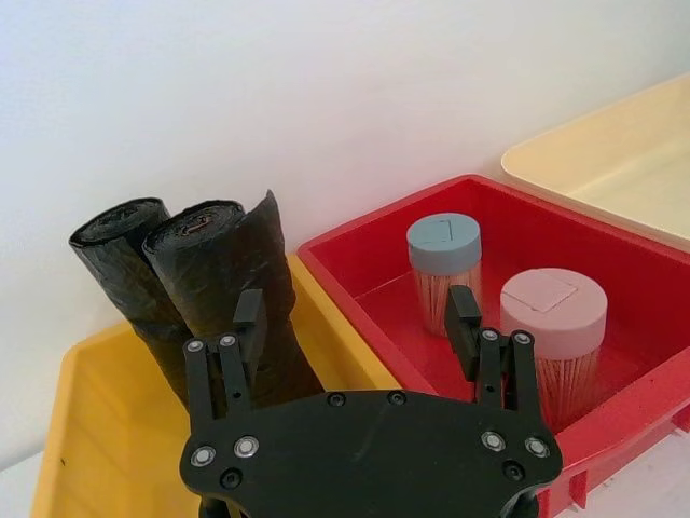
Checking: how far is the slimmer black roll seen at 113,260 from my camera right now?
20.5 centimeters
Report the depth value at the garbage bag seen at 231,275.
18.3 centimeters
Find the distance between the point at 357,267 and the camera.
38.7 centimeters
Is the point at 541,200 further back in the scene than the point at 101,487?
yes
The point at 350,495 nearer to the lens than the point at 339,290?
yes
